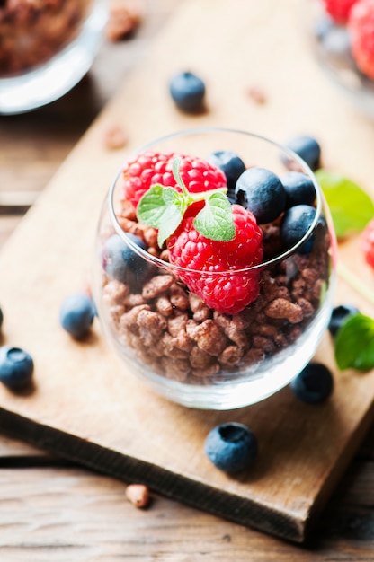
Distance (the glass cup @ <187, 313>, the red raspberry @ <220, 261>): 1.8 cm
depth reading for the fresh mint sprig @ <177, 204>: 31.2 cm
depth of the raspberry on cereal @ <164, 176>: 32.5 cm
